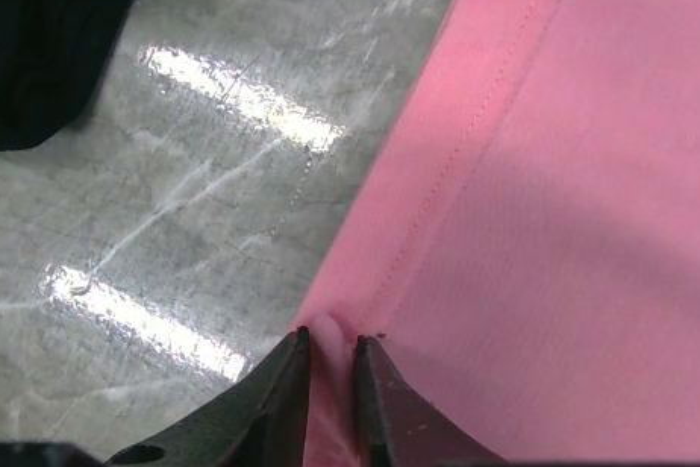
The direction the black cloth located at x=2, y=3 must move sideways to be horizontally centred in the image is right.
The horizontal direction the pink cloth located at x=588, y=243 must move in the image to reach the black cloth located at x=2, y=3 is left.
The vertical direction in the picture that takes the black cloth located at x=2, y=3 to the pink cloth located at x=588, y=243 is down.
